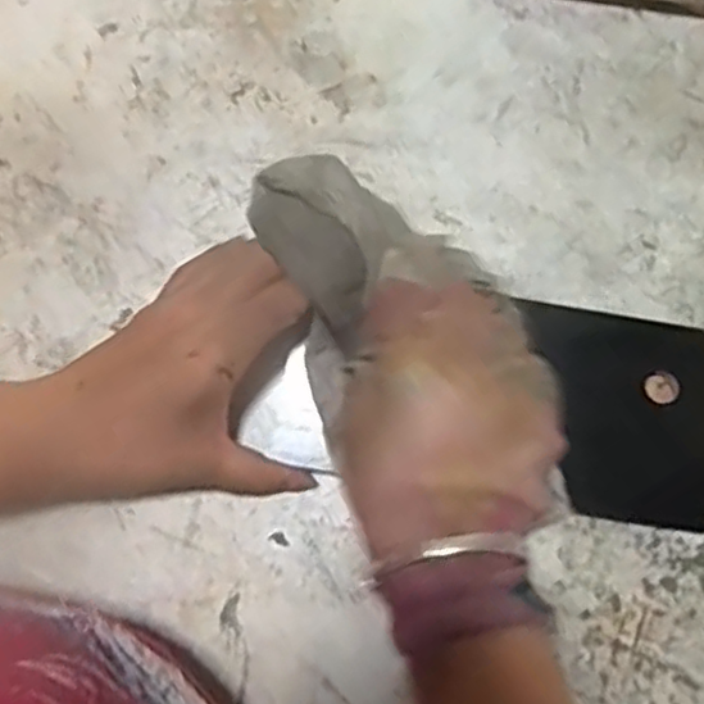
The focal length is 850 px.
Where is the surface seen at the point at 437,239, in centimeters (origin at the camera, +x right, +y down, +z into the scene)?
(3.9, -5.1, 37.8)

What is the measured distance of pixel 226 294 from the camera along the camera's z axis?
370 millimetres

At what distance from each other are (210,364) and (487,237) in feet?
0.521

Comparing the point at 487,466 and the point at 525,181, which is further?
the point at 525,181

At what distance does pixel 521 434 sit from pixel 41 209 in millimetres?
269

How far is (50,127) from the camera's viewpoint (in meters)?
0.439

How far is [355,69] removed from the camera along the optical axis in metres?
0.438

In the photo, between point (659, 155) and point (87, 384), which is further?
point (659, 155)

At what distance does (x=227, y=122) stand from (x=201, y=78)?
28mm

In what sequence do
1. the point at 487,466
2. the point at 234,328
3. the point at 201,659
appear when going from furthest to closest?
the point at 201,659
the point at 234,328
the point at 487,466

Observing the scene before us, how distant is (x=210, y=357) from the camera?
1.174 feet

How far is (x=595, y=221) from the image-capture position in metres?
0.428

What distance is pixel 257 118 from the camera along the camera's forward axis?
0.437 meters

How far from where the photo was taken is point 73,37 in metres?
0.444

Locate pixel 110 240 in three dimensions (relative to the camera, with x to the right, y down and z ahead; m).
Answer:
(-0.122, -0.057, 0.432)

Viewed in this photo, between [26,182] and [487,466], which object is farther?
[26,182]

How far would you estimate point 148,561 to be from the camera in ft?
1.347

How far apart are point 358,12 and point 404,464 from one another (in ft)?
0.842

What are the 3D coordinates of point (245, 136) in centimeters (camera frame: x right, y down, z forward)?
(-5.5, -11.3, 43.6)

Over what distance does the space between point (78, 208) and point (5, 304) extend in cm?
5.9

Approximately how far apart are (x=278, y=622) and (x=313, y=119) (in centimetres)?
24.7

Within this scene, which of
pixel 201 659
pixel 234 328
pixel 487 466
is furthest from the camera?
pixel 201 659

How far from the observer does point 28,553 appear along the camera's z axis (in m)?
0.412
